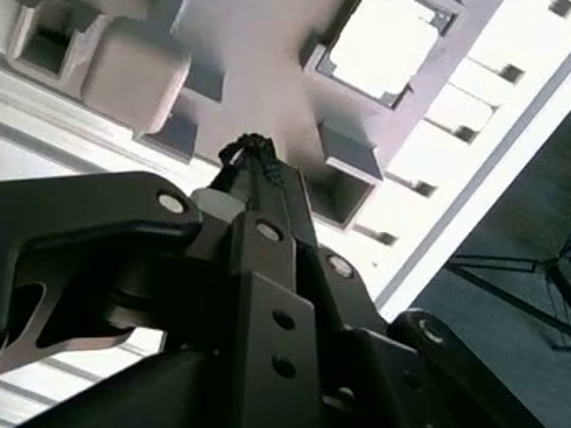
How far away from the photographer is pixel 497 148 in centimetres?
39.2

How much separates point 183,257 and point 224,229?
0.69 inches

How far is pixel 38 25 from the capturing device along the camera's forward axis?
1.028 ft

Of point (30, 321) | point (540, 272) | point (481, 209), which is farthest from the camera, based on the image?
point (540, 272)

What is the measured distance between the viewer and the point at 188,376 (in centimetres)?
8.5

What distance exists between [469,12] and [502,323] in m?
1.330

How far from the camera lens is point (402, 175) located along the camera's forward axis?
1.293 feet

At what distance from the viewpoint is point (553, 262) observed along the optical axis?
1.321 m

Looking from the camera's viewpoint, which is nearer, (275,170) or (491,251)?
(275,170)

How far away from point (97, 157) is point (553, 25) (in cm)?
25.8

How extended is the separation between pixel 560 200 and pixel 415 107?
1.155 m

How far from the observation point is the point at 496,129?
38.2cm

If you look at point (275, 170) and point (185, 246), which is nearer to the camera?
point (185, 246)

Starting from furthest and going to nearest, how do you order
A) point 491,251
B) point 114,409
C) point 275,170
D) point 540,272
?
1. point 491,251
2. point 540,272
3. point 275,170
4. point 114,409

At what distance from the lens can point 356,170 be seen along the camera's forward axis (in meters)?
0.339

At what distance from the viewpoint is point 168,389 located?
81 millimetres

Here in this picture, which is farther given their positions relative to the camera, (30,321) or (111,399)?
(30,321)

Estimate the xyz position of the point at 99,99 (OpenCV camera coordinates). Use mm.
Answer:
(-60, -37, 207)

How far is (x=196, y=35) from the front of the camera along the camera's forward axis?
337 mm

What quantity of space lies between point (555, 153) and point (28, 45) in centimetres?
123.5

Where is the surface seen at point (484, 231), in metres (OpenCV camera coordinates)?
(0.421, 0.038, 1.439)

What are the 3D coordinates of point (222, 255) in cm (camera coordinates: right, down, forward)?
(-1.1, 0.7, 11.6)

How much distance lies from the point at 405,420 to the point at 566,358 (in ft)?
5.562
